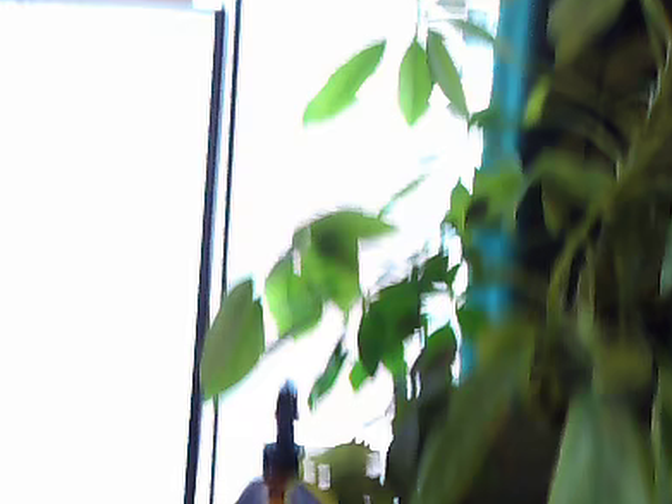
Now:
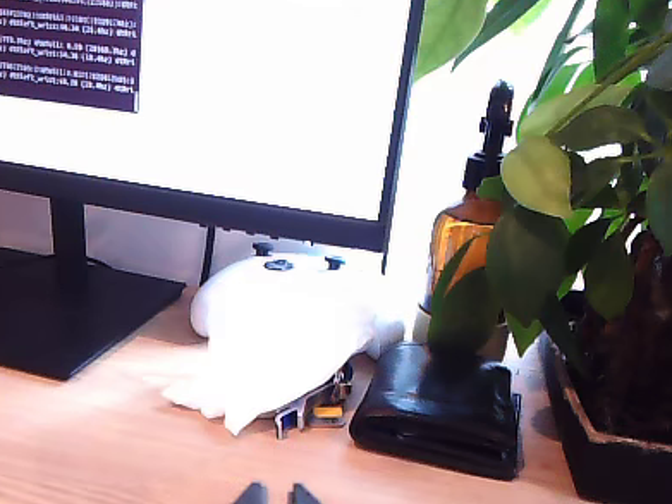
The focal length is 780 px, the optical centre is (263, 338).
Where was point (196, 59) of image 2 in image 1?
[2, 410]
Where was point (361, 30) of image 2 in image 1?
[151, 397]
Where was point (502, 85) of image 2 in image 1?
[286, 384]
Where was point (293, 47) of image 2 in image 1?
[91, 406]
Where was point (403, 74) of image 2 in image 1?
[190, 434]
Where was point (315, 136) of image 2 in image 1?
[117, 478]
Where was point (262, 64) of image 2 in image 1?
[64, 418]
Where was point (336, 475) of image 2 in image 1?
out of view
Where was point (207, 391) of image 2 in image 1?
out of view
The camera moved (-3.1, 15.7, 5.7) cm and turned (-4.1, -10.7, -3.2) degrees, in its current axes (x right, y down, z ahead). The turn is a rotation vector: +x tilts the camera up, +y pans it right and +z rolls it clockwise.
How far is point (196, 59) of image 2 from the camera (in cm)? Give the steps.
Same point in image 1: (2, 410)
Lens distortion: small
With the camera's turn undone = (2, 410) rotated by (4.1, 10.7, 3.2) degrees = (155, 342)
Disparity in y = 342 - 59 = 283 px
Pixels from centre = 342 - 338 = 4 px
Depth = (focal length * move down - pixels from centre * move ahead) / disparity = (780 * 15.7 - 4 * 5.7) / 283 = (12246 - 22.8) / 283 = 12223.2 / 283 = 43.2 cm
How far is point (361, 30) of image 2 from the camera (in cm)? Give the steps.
Same point in image 1: (151, 397)
Lens distortion: small
With the camera's turn undone = (151, 397) rotated by (4.1, 10.7, 3.2) degrees = (296, 338)
Disparity in y = 338 - 30 = 308 px
Pixels from centre = 338 - 338 = 0 px
Depth = (focal length * move down - pixels from centre * move ahead) / disparity = (780 * 15.7 - 0 * 5.7) / 308 = (12246 - 0) / 308 = 12246 / 308 = 39.8 cm
